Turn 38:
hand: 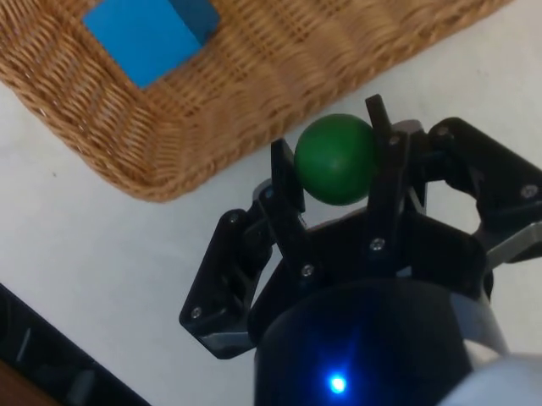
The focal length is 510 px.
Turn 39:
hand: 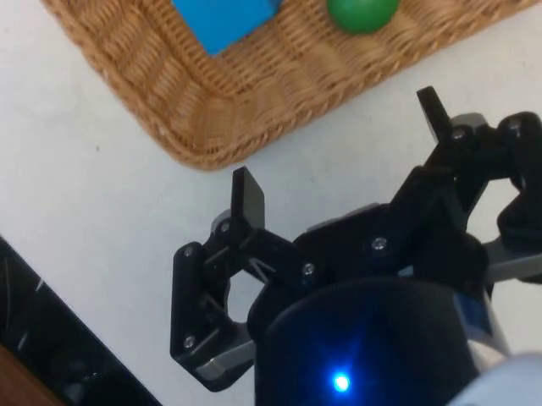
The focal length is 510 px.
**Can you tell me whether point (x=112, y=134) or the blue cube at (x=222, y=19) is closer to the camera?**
The blue cube at (x=222, y=19) is closest.

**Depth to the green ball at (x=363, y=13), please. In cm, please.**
32.1 cm or so.

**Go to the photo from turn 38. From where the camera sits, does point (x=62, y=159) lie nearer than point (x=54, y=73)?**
no

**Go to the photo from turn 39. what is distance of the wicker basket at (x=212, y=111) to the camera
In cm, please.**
Close to 39.0 cm.

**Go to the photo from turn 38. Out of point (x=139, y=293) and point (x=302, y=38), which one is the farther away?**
Point (x=139, y=293) is further away.

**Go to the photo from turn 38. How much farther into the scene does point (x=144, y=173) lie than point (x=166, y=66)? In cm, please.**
6.6 cm, approximately.

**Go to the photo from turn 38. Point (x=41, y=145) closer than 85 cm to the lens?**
yes

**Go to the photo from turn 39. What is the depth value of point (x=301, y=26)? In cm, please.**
I'd say 35.8 cm.

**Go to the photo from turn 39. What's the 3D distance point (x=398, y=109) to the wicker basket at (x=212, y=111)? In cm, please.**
They're about 14.1 cm apart.

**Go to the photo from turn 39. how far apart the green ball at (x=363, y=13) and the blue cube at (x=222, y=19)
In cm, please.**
About 8.8 cm apart.

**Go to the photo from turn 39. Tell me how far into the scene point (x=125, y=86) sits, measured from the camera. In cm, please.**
Approximately 34.6 cm.

